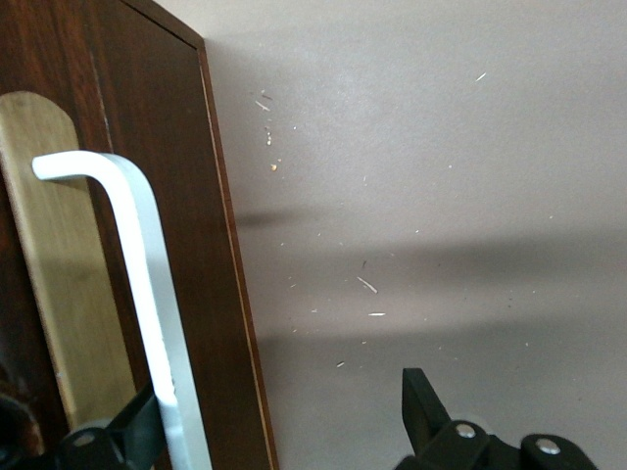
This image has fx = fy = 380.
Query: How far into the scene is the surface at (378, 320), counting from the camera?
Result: 10.5 inches
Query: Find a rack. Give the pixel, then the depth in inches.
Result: There isn't a rack in this view.
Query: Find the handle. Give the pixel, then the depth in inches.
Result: (148, 294), 4.9 inches
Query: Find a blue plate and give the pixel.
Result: I can't see the blue plate here.
